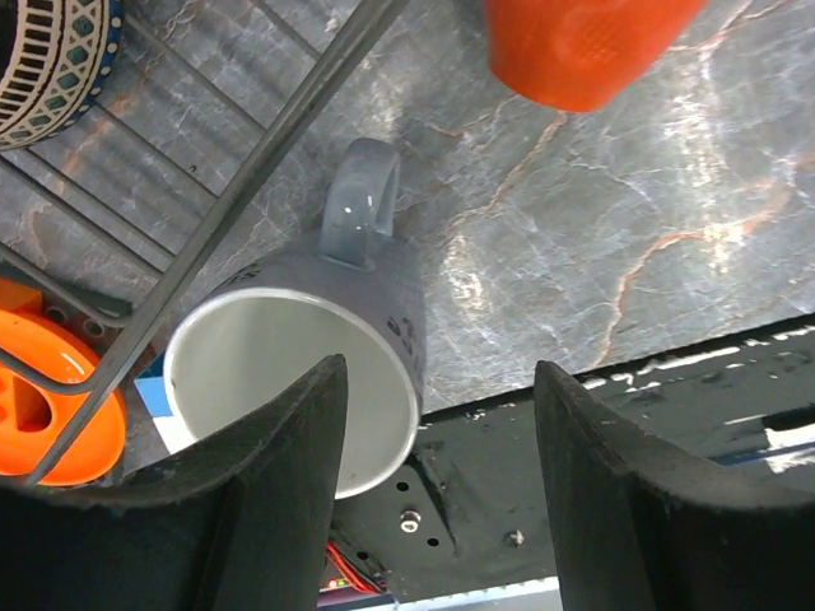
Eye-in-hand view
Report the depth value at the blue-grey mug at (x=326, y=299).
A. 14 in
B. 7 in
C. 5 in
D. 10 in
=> C
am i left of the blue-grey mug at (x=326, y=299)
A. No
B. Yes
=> A
